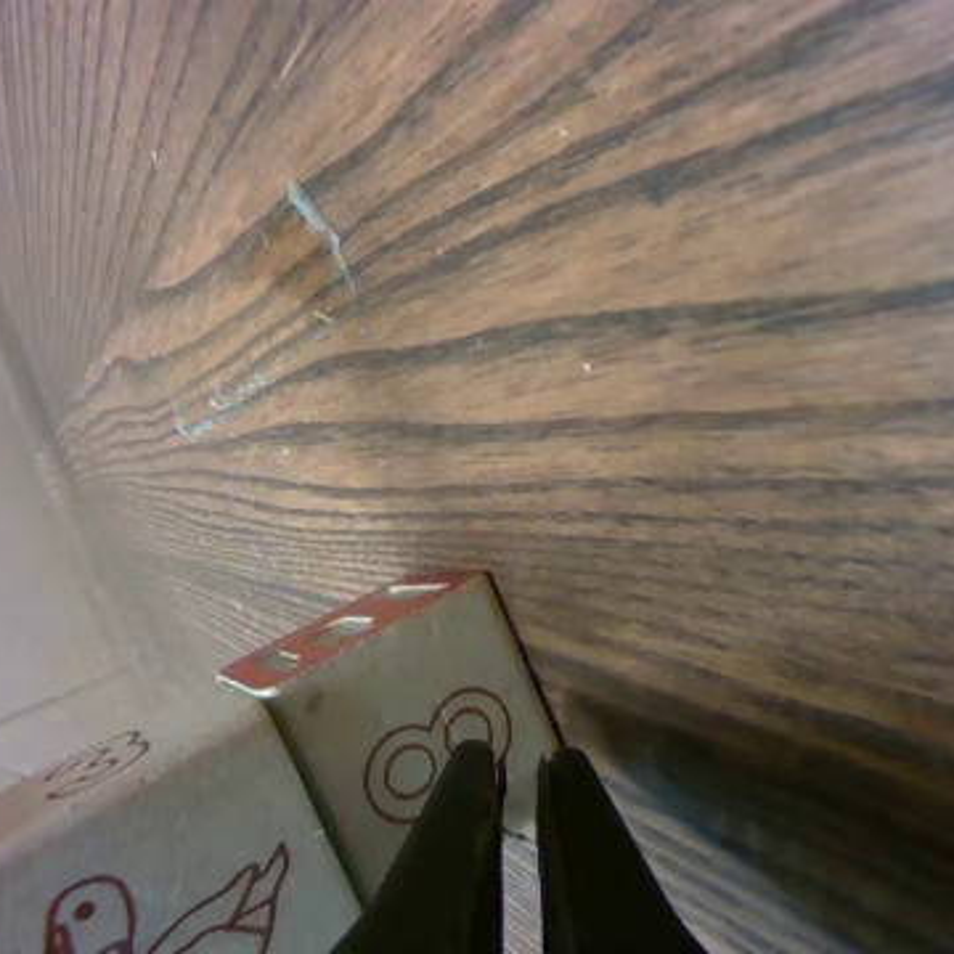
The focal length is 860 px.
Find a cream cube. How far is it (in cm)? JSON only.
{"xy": [396, 679], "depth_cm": 9.6}
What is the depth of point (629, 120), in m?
0.061
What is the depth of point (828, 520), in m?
0.060
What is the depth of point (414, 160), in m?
0.085
